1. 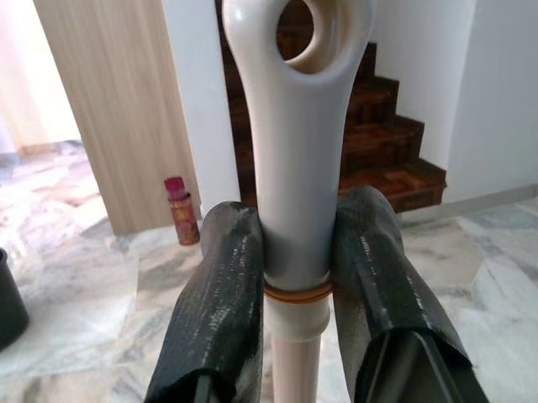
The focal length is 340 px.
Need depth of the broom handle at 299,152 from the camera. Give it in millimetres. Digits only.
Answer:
73
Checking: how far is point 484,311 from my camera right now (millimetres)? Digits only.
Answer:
1068
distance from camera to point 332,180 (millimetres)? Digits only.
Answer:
81
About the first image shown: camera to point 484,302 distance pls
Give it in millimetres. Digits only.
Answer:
1107
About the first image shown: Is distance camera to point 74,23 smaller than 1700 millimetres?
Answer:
Yes.
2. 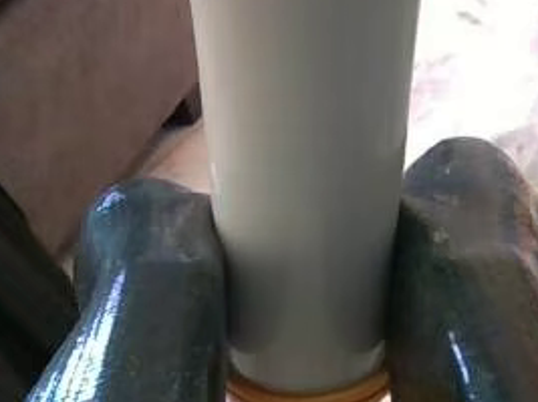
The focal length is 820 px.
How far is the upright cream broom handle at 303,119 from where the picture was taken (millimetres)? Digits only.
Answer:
76
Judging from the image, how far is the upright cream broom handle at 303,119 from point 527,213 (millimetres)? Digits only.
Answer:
35
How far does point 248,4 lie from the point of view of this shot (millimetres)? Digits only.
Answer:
69
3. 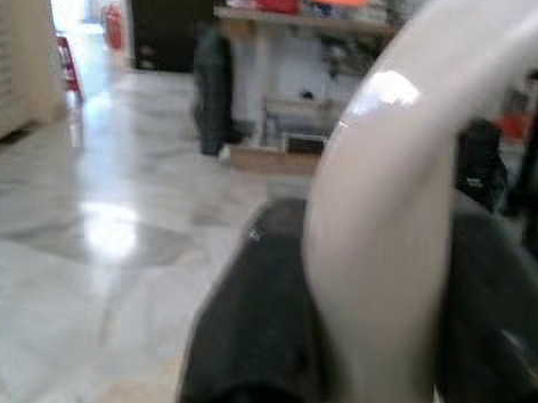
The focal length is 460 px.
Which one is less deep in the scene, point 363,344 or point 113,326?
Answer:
point 363,344
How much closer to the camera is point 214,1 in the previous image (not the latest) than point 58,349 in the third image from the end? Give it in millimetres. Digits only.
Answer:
1021
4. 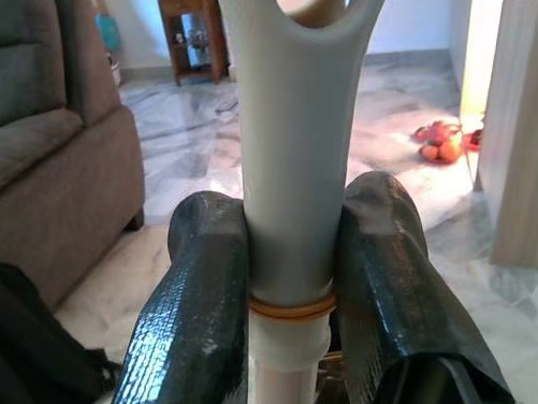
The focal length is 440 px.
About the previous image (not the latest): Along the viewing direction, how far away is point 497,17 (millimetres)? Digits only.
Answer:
85
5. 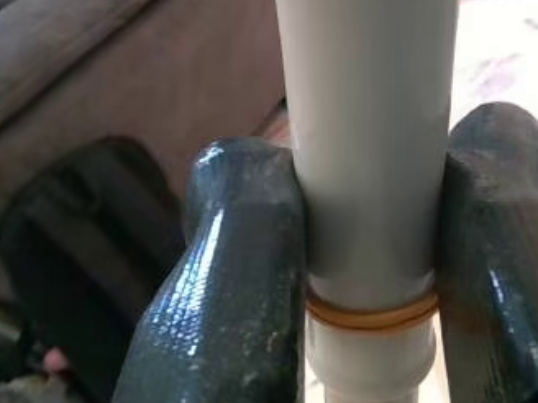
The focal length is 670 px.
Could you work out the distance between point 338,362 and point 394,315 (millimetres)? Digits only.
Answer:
14
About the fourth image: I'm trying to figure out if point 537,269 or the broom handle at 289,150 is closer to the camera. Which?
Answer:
broom handle at 289,150
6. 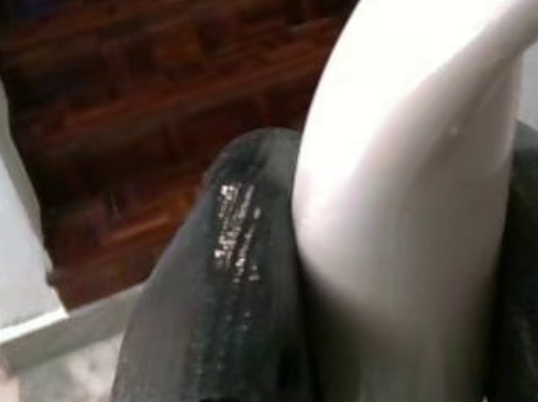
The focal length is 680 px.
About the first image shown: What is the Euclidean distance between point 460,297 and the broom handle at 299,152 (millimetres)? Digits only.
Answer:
1269
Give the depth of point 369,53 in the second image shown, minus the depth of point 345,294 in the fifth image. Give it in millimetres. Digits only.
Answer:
-21
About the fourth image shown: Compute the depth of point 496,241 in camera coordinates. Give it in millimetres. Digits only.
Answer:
1196
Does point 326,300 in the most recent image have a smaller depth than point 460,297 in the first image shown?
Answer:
Yes.
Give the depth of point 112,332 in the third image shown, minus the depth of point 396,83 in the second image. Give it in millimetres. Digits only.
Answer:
1126
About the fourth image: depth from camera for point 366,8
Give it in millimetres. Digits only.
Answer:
70
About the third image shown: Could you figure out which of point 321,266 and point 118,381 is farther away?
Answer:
point 118,381
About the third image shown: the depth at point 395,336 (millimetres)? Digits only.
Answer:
64
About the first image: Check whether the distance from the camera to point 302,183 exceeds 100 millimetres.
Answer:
No.
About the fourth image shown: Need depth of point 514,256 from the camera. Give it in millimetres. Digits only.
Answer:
1205
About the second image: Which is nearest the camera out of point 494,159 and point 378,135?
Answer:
point 378,135
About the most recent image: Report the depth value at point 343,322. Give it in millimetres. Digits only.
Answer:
67
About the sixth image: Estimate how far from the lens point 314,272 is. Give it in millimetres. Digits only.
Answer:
67
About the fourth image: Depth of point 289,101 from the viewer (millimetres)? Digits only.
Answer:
70
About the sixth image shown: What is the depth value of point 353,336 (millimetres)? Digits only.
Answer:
68
